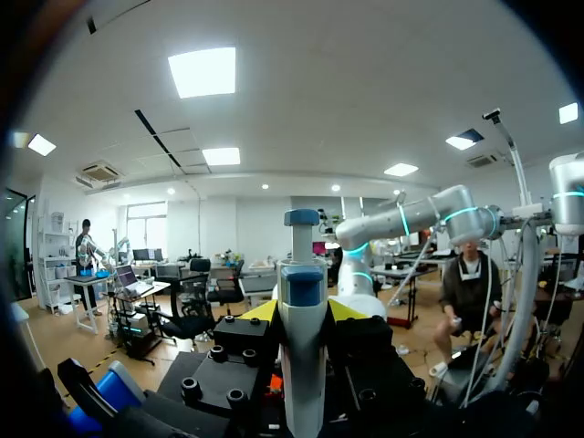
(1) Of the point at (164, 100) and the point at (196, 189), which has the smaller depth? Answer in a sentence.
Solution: The nearer to the camera, of the point at (164, 100) and the point at (196, 189), is the point at (164, 100).
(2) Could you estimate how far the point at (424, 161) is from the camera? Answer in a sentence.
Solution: The camera sees the point at (424, 161) at a depth of 3.32 meters.
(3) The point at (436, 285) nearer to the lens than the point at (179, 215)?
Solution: yes
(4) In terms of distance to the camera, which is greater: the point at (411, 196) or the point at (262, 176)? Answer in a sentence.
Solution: In terms of distance to the camera, between the point at (411, 196) and the point at (262, 176) the larger belongs to the point at (411, 196).
